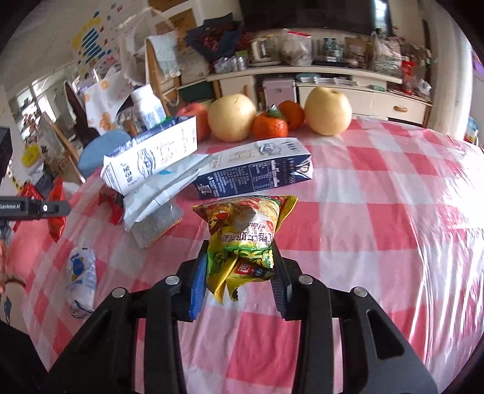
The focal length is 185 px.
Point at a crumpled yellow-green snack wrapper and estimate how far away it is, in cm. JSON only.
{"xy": [245, 236], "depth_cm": 9.7}
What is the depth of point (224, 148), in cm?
28.8
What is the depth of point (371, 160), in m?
0.204
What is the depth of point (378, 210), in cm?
15.1
